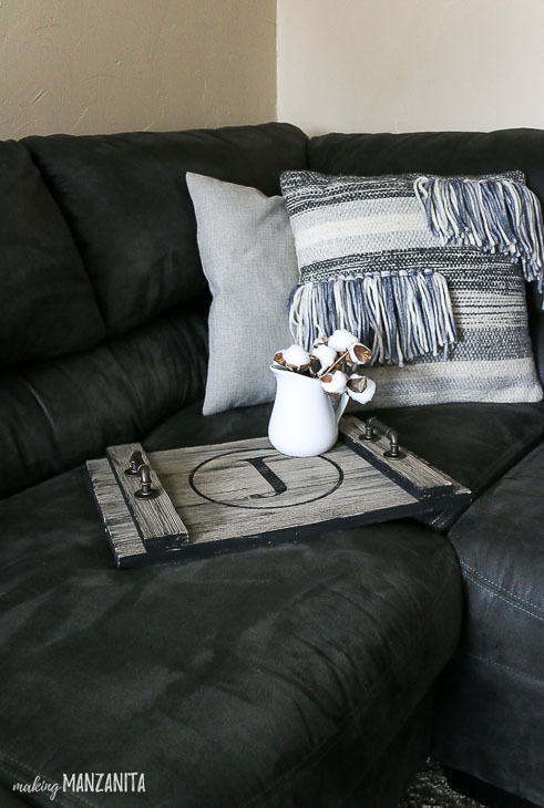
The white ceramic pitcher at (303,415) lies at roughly 1.900 m from the camera.
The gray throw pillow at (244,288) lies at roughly 2.171 m from the camera.
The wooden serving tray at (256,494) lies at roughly 1.806 m from the camera.
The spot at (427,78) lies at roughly 2.759 m from the camera.
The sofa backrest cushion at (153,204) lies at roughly 2.160 m from the camera.
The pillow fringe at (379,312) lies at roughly 2.124 m from the camera.
